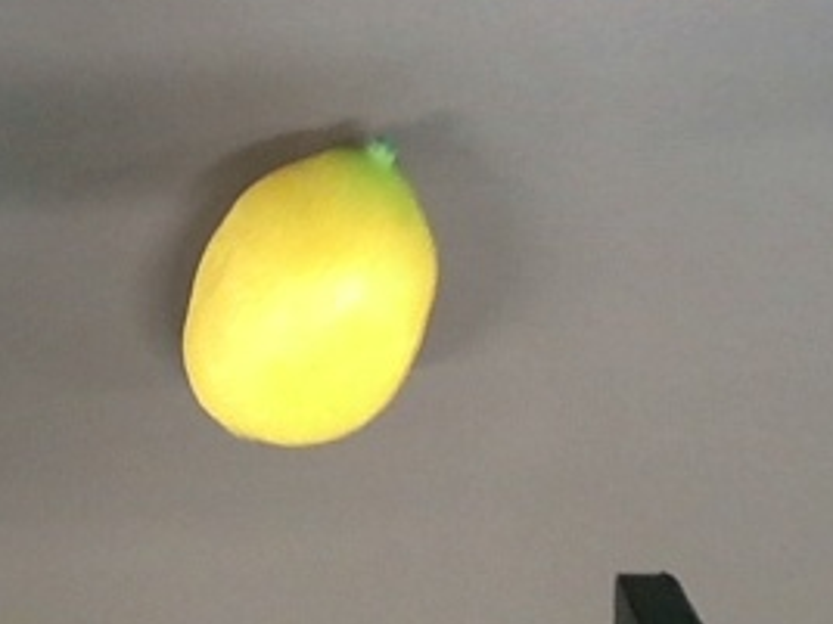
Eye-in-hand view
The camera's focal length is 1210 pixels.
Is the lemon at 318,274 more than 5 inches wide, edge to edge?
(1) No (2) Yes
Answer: 1
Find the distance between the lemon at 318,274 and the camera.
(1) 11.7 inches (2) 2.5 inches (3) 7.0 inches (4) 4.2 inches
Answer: 1
